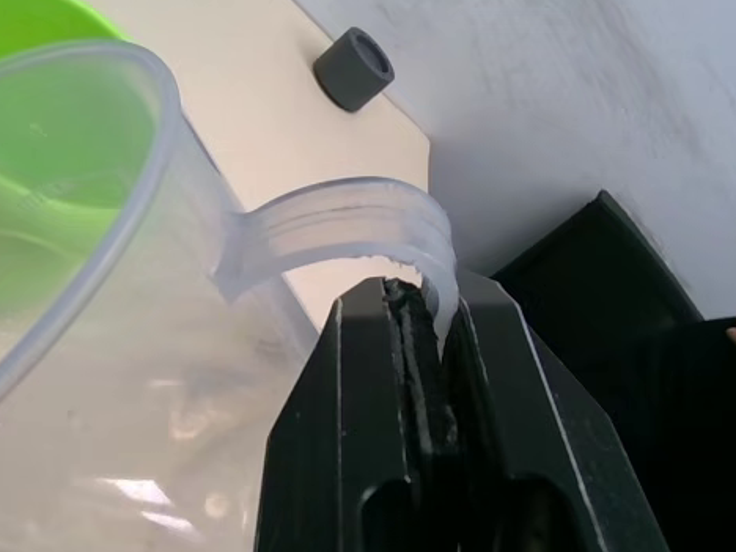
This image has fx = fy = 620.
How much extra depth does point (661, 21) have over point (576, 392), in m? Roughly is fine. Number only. 0.59
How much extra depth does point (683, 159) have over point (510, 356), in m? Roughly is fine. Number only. 0.70
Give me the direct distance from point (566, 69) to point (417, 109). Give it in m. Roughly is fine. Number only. 0.18
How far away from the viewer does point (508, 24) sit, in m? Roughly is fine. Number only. 0.67
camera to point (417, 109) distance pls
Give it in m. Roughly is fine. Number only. 0.74
